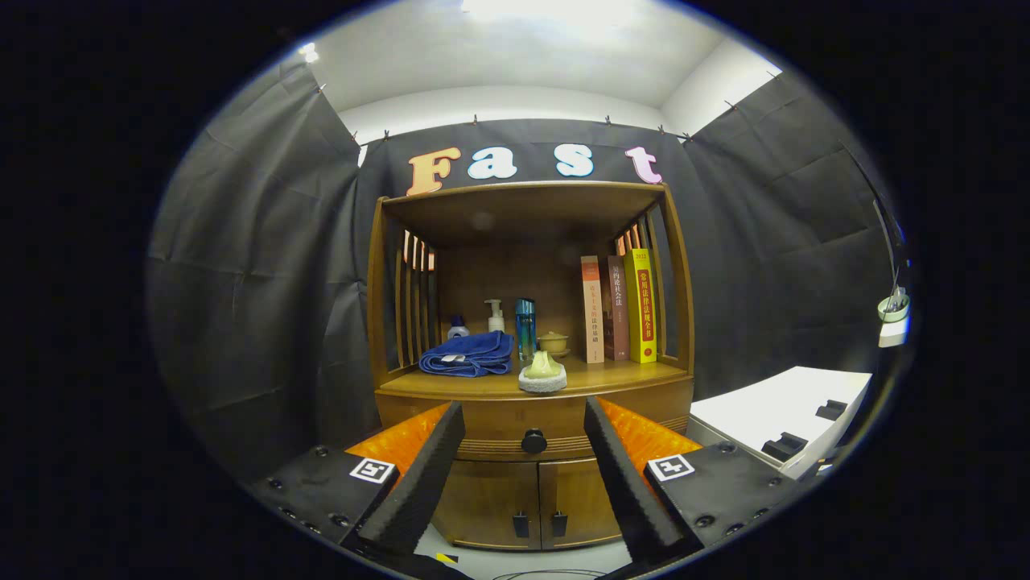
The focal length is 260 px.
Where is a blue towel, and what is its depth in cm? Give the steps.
Position in the image: (484, 349)
Edge pixels: (419, 362), (511, 350)
Span in pixels = √((511 - 419)² + (362 - 350)²) = 93 px
Real span ≈ 20.6 cm
Distance from the camera = focal length × real span / span in pixels = 260 × 20.6 / 93 = 57.6 cm
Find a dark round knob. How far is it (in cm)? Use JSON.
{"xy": [534, 441], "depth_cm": 35.5}
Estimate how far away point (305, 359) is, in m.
0.732
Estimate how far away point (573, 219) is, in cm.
62.8
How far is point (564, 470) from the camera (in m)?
0.386
